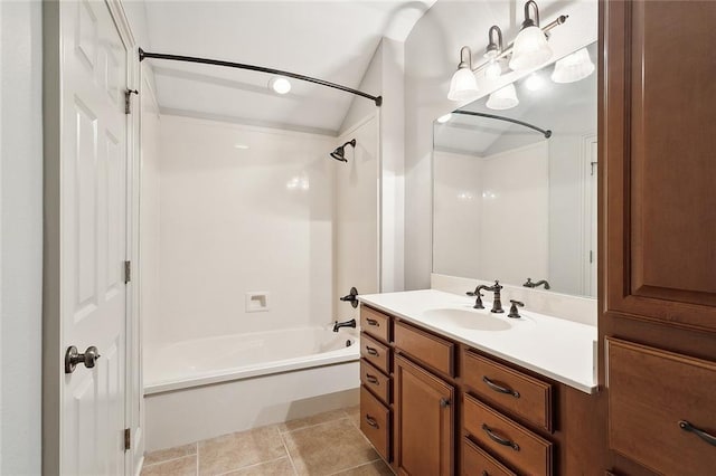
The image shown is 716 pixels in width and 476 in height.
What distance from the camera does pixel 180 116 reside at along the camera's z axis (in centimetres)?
266

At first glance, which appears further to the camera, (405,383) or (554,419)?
(405,383)

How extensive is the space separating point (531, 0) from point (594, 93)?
478 mm

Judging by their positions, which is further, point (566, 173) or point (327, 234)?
point (327, 234)

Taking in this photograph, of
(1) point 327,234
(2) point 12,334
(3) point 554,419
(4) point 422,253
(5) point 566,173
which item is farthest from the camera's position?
(1) point 327,234

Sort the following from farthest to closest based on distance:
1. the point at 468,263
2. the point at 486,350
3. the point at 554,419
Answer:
the point at 468,263 > the point at 486,350 > the point at 554,419

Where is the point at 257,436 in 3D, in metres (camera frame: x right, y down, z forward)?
(-0.61, 1.21, 1.98)

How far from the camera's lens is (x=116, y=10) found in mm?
1311

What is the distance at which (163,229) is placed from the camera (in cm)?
264

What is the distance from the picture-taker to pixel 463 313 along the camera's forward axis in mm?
1581

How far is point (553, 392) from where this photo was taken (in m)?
0.84

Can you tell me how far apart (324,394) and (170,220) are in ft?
6.01

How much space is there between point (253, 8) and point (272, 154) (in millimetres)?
1145

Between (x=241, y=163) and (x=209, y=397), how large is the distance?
1874mm

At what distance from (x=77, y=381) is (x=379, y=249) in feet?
5.79

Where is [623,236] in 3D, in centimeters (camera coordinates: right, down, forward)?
(55, 0, 67)

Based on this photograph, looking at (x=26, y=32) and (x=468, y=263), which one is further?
(x=468, y=263)

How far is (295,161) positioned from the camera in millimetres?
3082

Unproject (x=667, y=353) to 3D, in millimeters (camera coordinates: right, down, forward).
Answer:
(579, 217, 610)

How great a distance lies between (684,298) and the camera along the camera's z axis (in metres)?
0.59

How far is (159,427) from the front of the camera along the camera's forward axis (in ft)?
6.06

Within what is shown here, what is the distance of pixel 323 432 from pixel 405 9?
9.16 feet

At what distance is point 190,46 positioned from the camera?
224 centimetres
